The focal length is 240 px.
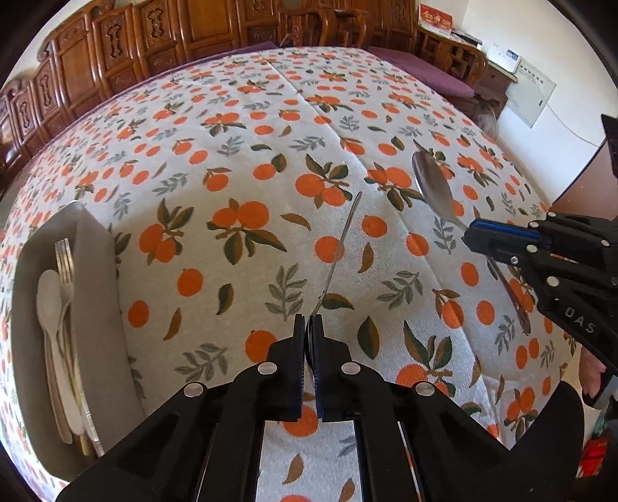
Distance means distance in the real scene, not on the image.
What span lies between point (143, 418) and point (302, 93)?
1.310 feet

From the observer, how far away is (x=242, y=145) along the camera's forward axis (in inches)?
8.50

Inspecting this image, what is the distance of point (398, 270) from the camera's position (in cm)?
16.3

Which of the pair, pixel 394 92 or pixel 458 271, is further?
pixel 394 92

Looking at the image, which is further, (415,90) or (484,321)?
(415,90)

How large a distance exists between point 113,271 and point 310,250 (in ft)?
0.531

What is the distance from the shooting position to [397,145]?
230 millimetres

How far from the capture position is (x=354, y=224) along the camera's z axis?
17.8 centimetres

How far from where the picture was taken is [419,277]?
16.1cm

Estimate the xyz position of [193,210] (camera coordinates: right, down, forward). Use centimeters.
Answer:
(-9.6, -4.3, 17.8)

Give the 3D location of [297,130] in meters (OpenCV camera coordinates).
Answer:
(-0.012, -0.144, 0.231)

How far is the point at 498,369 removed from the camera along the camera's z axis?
129 mm

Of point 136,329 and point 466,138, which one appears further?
point 466,138

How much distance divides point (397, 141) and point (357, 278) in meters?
0.180

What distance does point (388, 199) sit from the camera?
19.1cm

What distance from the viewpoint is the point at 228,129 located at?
9.07 inches

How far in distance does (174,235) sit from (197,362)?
0.329ft

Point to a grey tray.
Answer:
[97, 294]
